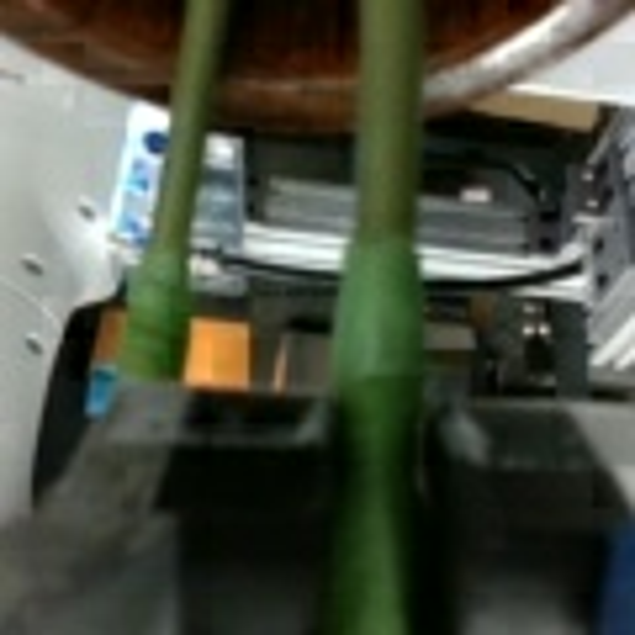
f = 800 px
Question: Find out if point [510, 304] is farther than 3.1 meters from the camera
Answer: no

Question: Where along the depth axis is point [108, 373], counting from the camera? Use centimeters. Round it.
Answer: Looks like 115 centimeters.

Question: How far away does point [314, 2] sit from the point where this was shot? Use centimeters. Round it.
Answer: I'd say 10 centimeters.

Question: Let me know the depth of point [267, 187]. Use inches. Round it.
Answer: It's 24 inches away.

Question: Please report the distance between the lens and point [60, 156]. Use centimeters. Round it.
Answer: About 40 centimeters from the camera.

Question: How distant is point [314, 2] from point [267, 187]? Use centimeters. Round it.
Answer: Looks like 53 centimeters.

